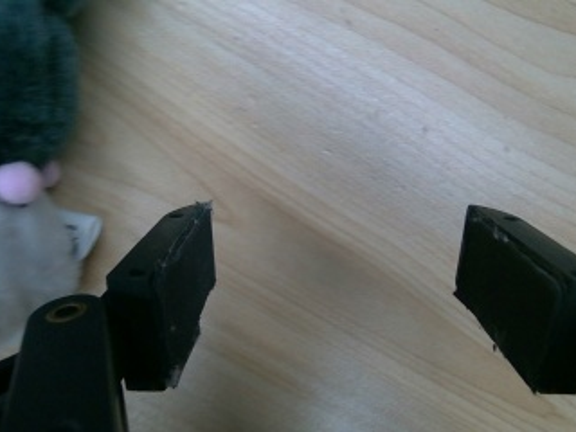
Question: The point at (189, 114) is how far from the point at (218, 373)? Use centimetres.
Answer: 9 centimetres

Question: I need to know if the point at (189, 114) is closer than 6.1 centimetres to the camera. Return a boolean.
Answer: False

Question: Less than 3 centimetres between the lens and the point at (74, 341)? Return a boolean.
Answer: False

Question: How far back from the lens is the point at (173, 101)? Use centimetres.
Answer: 13 centimetres

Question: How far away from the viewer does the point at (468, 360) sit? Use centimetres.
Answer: 14 centimetres

